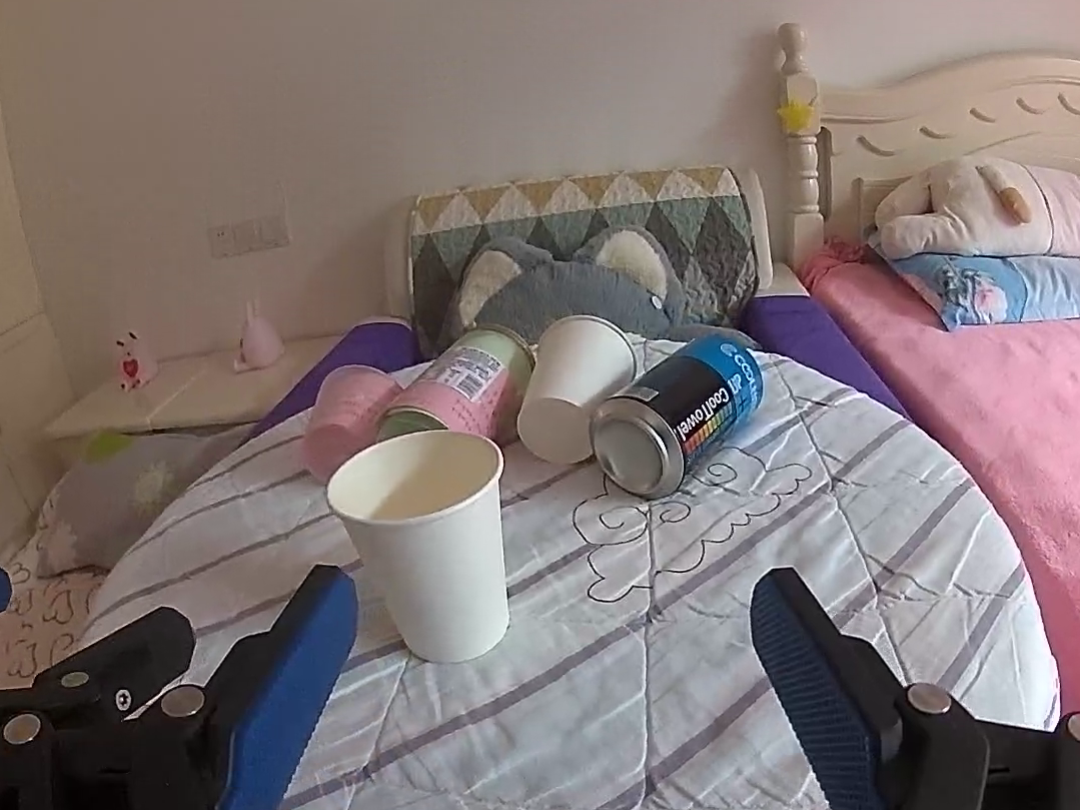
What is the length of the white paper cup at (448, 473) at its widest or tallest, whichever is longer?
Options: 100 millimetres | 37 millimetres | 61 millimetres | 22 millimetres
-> 100 millimetres
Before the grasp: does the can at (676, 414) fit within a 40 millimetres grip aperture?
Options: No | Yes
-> No
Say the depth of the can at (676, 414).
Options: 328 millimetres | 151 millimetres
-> 328 millimetres
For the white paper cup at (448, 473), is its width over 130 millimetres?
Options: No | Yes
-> No
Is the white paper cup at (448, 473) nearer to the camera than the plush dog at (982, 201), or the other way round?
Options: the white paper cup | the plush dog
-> the white paper cup
